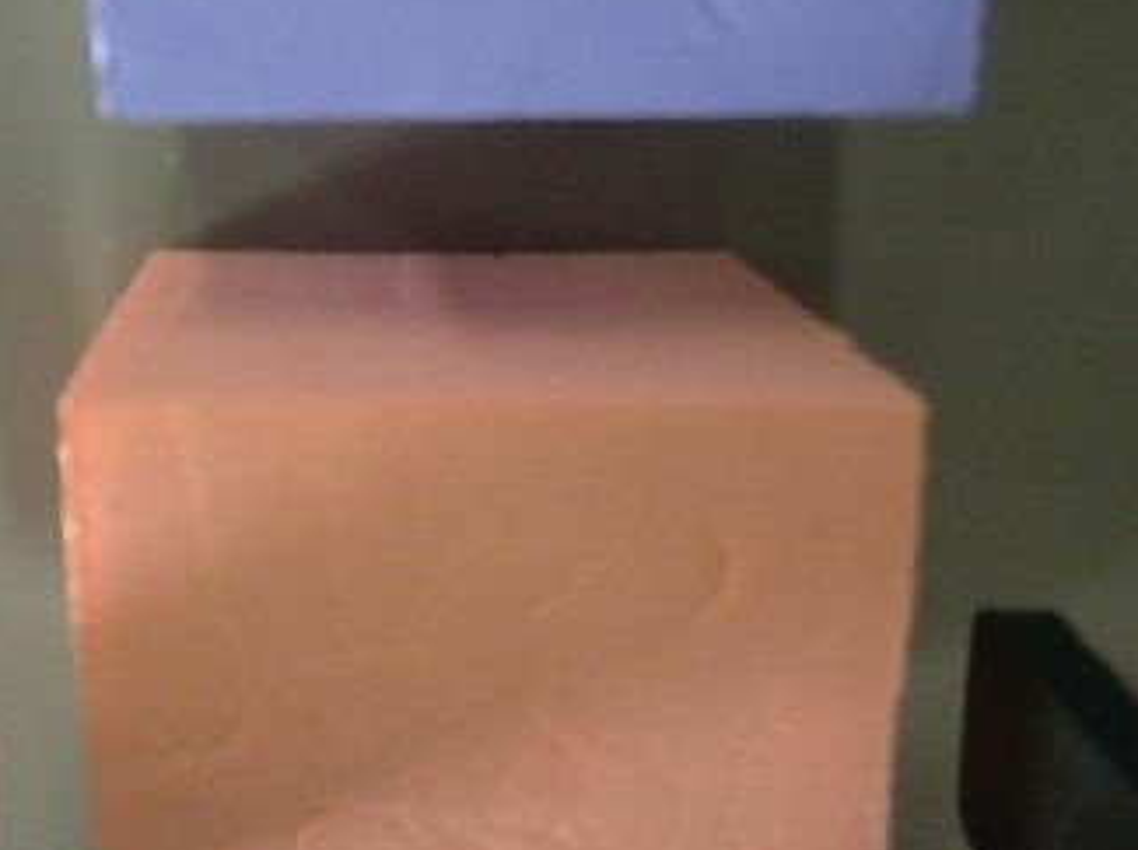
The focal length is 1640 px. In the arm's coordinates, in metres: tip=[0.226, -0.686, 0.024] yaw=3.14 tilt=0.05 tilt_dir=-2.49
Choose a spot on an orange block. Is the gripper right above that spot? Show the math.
Orange block: pixel (491, 571)
Where the gripper would land: (471, 650)
Offset right in the picture: about -0.002 m
Offset up in the picture: about 0.023 m
Picture right, in the arm's axes = (cos(yaw), sin(yaw)) = (cos(3.14), sin(3.14)) = (-1.000, 0.002)
Picture up, in the arm's axes = (-sin(yaw), cos(yaw)) = (-0.002, -1.000)
Move = offset right * picture right + offset up * picture up = -0.002 * (-1.000, 0.002) + 0.023 * (-0.002, -1.000) = (0.002, -0.023) m
New position = tip + move = (0.226, -0.686) + (0.002, -0.023) = (0.228, -0.709) m
Distance to move = sqrt(0.002^2 + (-0.023)^2) = 0.023 m
Lined up (within 0.02 m)? 0.023 >= 0.02, so no
